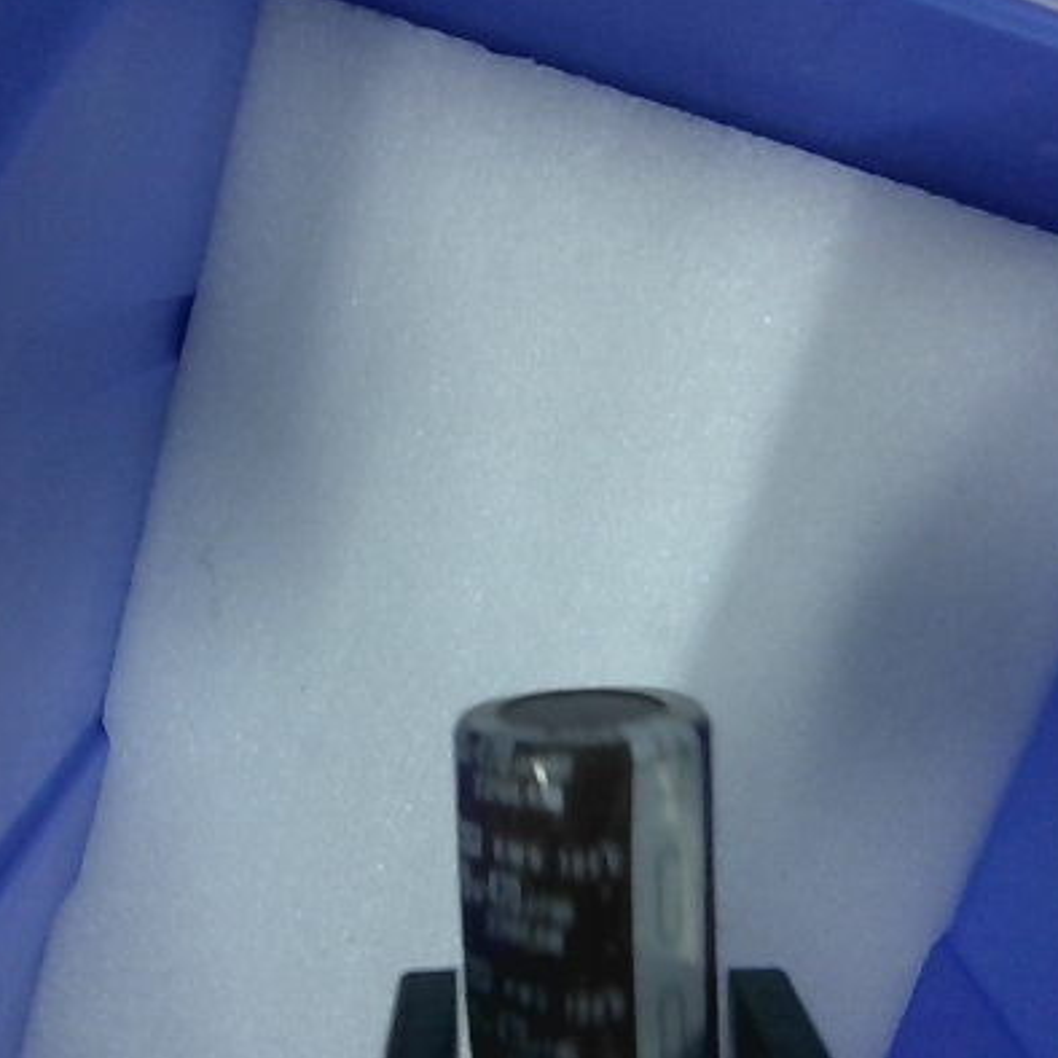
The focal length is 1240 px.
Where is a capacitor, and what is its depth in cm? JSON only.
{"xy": [586, 852], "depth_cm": 13.8}
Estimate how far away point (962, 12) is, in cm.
17.5
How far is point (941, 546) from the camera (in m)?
0.24
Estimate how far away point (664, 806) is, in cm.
14.0
